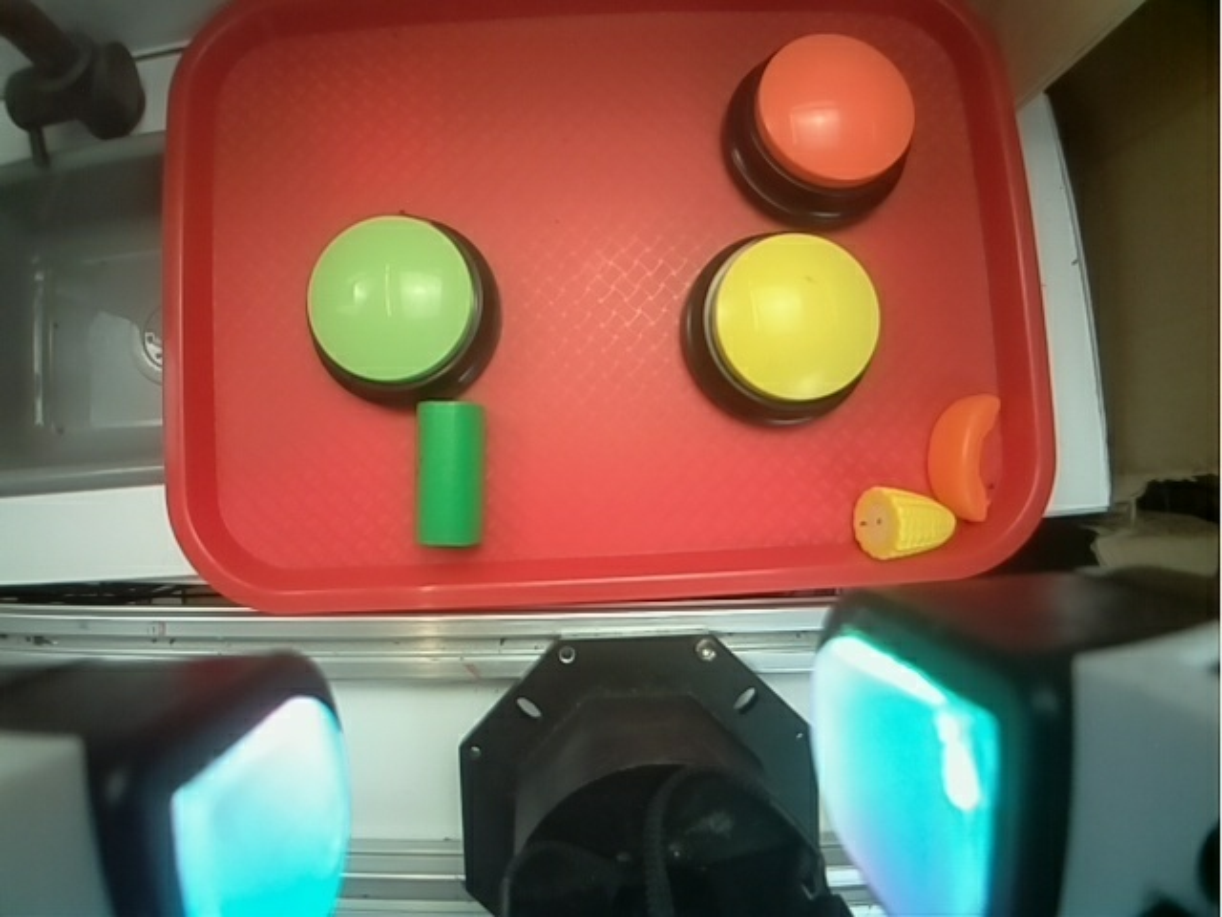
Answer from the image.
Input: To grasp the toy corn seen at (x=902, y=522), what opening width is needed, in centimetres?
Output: 3.0 centimetres
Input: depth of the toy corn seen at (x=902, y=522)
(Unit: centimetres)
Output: 27.9 centimetres
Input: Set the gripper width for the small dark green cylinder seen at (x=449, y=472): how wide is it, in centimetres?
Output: 2.8 centimetres
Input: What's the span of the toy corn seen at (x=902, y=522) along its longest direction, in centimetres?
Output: 4.7 centimetres
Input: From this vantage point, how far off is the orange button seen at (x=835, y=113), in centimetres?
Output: 27.1 centimetres
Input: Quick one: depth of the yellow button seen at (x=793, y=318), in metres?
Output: 0.266 metres
